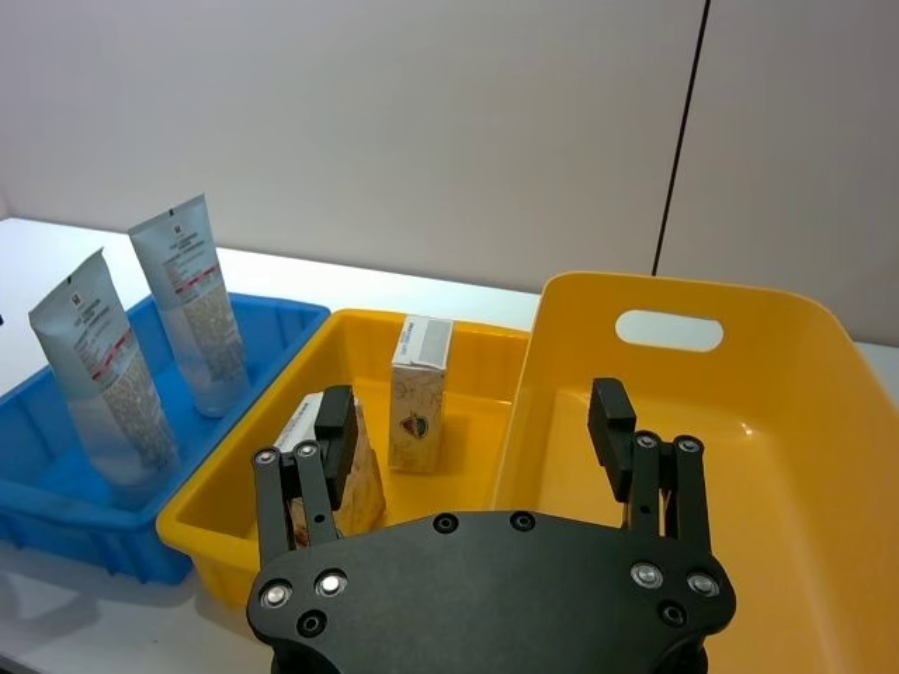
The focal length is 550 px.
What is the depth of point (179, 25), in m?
0.58
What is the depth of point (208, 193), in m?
0.69
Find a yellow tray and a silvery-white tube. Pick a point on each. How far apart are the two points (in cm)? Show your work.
Yellow tray: pixel (794, 420), depth ~ 40.7 cm
Silvery-white tube: pixel (173, 245), depth ~ 37.5 cm
Offset across the image ~ 46.2 cm
Depth offset = 40.7 - 37.5 = 3.2 cm
Total distance = sqrt(offset across the image**2 + depth offset**2) = sqrt(46.2**2 + 3.2**2) = 46.3 cm
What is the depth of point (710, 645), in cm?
31.0
